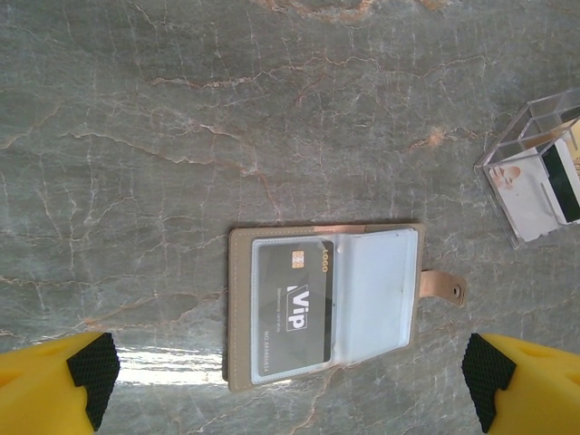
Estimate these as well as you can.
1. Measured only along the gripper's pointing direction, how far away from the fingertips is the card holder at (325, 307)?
124 millimetres or so.
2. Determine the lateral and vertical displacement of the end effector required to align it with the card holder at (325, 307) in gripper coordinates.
Move 24 millimetres right and 89 millimetres down.
